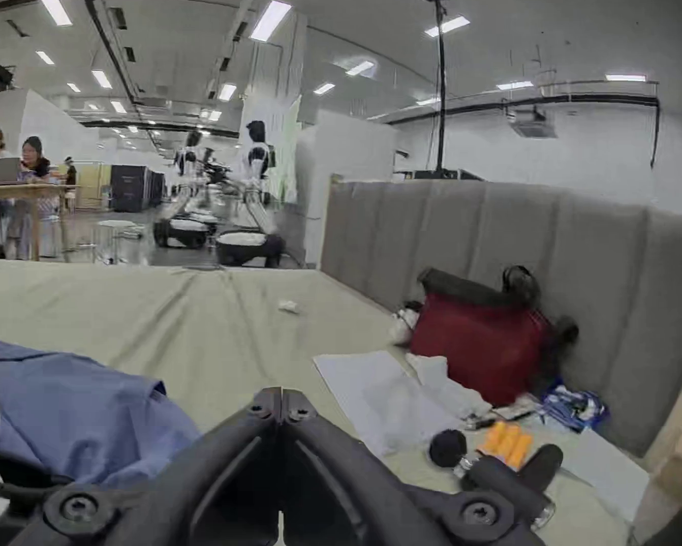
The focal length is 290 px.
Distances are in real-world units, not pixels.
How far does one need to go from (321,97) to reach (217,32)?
366.8 cm

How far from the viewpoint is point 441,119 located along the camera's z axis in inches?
45.47

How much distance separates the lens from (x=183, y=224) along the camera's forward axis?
311.1 centimetres

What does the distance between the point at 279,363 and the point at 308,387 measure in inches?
2.85

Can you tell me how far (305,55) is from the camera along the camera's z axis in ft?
19.534

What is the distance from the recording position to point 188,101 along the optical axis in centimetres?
686.9

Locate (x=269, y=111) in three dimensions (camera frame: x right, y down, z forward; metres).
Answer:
(-1.356, -3.297, 5.161)

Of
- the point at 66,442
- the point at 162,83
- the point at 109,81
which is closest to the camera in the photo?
the point at 66,442

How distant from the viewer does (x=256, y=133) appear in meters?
2.642

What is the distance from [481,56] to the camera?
4.986 metres

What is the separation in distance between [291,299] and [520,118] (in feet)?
22.505

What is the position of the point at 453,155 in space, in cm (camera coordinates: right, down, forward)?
(303.1, -298.4, 691.8)

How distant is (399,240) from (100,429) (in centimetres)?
70.6

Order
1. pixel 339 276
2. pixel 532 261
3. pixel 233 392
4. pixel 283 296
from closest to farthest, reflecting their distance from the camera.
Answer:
pixel 233 392, pixel 532 261, pixel 283 296, pixel 339 276

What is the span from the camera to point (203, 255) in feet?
10.000

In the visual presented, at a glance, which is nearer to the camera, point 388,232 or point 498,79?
point 388,232

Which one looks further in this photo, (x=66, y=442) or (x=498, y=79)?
(x=498, y=79)

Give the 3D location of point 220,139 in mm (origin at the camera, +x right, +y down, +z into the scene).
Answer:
(-3487, -4025, 7501)

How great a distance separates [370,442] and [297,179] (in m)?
3.486

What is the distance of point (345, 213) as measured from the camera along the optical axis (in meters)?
0.958

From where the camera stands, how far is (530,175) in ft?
17.481

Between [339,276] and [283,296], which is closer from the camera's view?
[283,296]

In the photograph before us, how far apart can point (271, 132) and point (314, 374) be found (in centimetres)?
586.6
